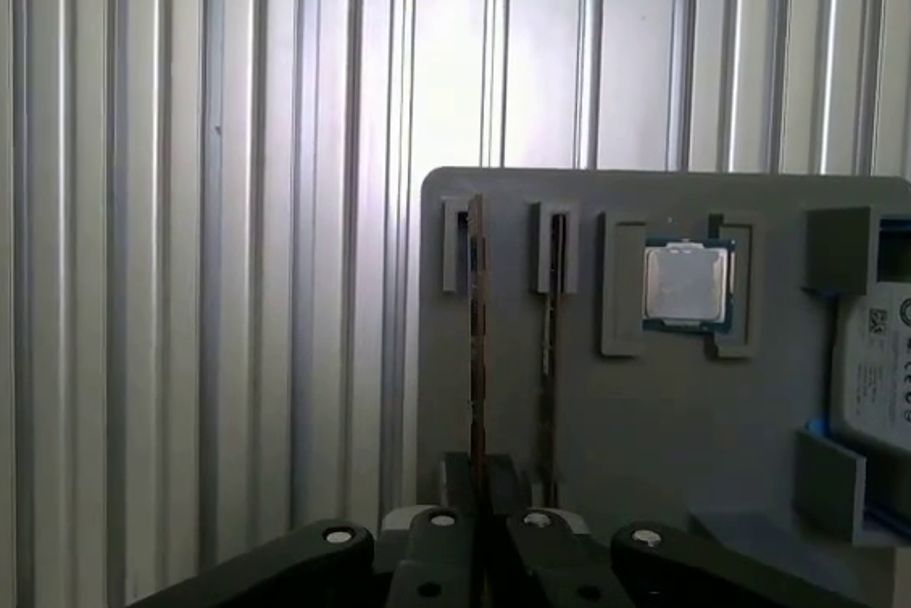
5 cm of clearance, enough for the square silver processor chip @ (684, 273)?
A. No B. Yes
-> B.
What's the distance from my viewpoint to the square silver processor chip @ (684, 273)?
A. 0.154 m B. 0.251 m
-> B.
